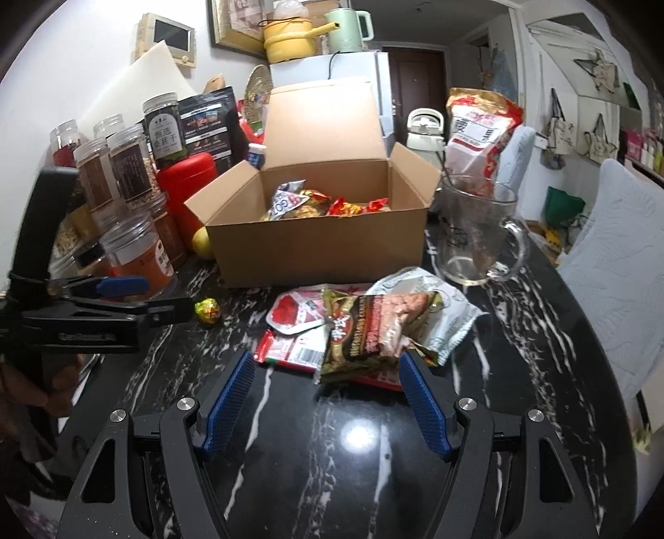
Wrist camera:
depth offset the surface at <218, 322> relative to the surface at <457, 348> (millimeters):
56
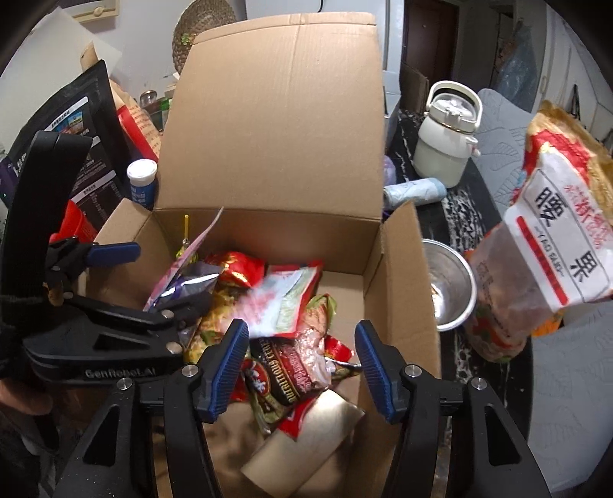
depth offset the surface at <475, 352> relative to the surface at <498, 303> (millimeters):
48
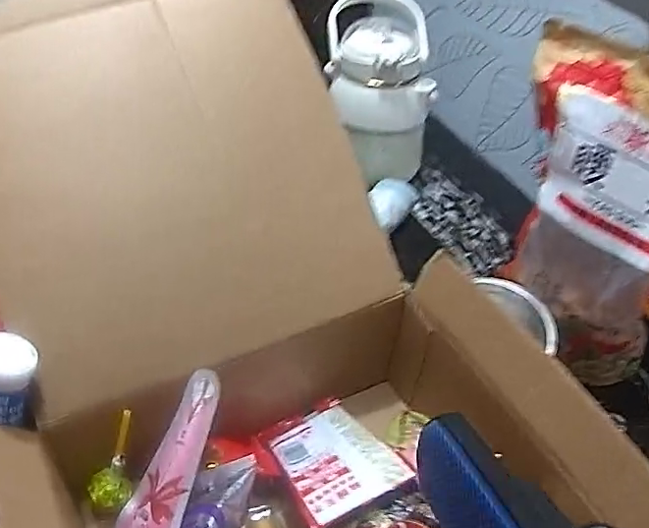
depth offset the surface at <121, 356> relative to the surface at <605, 497> (millimeters):
42
